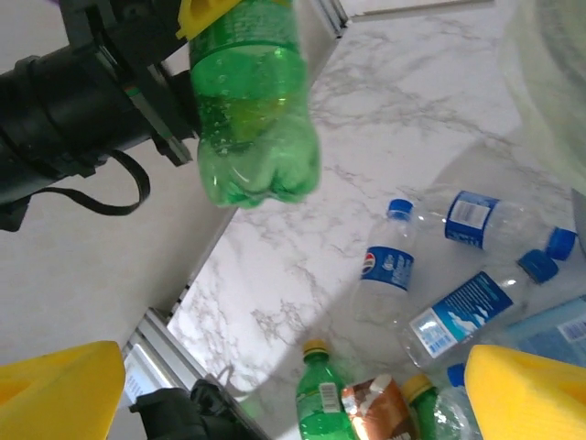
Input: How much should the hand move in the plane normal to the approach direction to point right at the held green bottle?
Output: Left by 0.020 m, then up by 0.054 m.
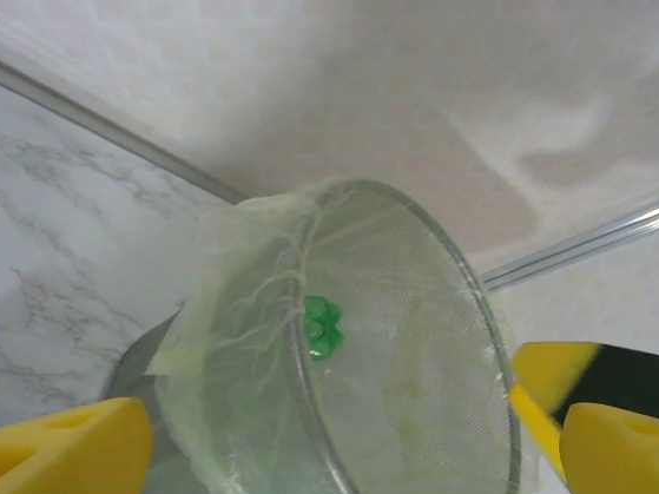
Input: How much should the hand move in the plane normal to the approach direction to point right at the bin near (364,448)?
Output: Right by 0.008 m, then down by 0.297 m.
